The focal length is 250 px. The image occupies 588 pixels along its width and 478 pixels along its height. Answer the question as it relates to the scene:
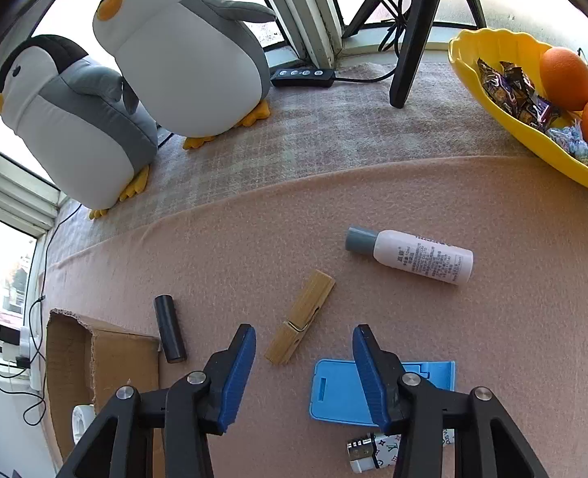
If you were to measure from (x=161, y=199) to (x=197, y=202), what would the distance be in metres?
0.061

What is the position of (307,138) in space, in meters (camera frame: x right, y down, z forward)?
(0.011, -0.084, 0.199)

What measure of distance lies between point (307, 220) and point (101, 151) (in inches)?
9.86

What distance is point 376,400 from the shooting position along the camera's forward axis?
68 mm

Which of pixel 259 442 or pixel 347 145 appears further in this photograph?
pixel 347 145

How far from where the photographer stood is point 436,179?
14.7 cm

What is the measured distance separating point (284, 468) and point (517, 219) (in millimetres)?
224

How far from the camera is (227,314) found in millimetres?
163

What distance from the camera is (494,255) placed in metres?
0.117

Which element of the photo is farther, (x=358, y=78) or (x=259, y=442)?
(x=358, y=78)

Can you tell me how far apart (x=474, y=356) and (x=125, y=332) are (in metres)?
0.231

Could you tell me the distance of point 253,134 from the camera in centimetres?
22.5

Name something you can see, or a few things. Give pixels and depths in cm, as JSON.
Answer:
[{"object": "pink-blanketed worktop", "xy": [506, 308], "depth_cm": 10.3}, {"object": "clothespin", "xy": [301, 317], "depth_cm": 13.3}]

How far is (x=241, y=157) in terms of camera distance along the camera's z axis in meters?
0.217

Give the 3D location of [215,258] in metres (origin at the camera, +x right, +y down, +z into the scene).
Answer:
(-0.059, 0.014, 0.183)

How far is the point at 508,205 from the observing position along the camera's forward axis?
4.82 inches

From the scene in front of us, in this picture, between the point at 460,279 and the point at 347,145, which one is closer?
the point at 460,279

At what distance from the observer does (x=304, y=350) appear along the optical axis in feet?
0.449
